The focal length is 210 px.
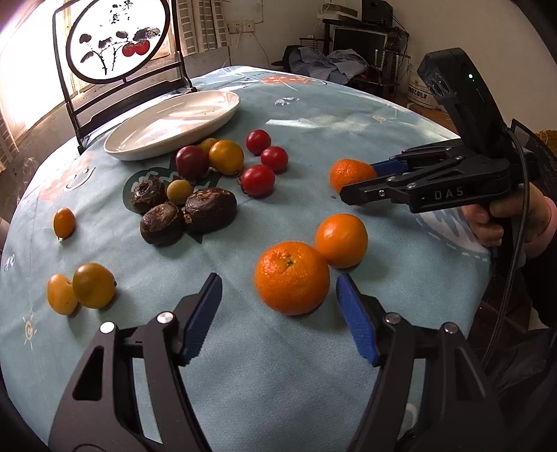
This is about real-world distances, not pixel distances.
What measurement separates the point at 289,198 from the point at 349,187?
0.187 ft

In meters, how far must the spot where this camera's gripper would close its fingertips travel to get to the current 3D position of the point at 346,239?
0.049

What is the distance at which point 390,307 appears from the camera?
119mm

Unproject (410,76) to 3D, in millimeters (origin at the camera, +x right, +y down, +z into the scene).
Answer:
(824, -900, 918)

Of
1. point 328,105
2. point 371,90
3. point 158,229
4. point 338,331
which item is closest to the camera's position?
point 338,331

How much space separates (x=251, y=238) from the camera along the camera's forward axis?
0.170 meters

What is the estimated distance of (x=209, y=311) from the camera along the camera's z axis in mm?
93

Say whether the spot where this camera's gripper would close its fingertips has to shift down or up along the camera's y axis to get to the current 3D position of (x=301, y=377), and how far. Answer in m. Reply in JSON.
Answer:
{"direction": "down", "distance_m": 0.055}

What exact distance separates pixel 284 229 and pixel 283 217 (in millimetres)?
14

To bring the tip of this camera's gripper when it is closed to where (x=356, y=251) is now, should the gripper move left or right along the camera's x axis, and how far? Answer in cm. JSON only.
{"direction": "right", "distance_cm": 5.1}

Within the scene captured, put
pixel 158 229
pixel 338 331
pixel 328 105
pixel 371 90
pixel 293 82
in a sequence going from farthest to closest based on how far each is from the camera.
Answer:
1. pixel 371 90
2. pixel 293 82
3. pixel 328 105
4. pixel 158 229
5. pixel 338 331

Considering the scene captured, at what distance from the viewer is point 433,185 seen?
102 millimetres

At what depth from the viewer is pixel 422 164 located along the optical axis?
0.169 metres

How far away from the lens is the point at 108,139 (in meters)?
0.270

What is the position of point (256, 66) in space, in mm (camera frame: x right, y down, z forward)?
(-149, -1016, 1140)

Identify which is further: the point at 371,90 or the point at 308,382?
the point at 371,90

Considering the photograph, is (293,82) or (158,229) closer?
(158,229)

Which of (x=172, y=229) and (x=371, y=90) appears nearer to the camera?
(x=172, y=229)

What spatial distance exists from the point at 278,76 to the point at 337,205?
49.6cm

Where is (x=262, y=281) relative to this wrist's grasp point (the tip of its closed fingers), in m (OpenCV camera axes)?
(-0.009, -0.001, -0.015)

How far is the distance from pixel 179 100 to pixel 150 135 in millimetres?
139

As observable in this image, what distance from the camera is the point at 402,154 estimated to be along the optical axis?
0.587ft

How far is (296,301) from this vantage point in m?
0.110

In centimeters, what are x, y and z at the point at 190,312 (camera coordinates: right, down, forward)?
(-3.6, 3.8, 7.7)

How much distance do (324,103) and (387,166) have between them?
234 mm

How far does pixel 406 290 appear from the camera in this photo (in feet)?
0.407

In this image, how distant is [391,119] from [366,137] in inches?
4.74
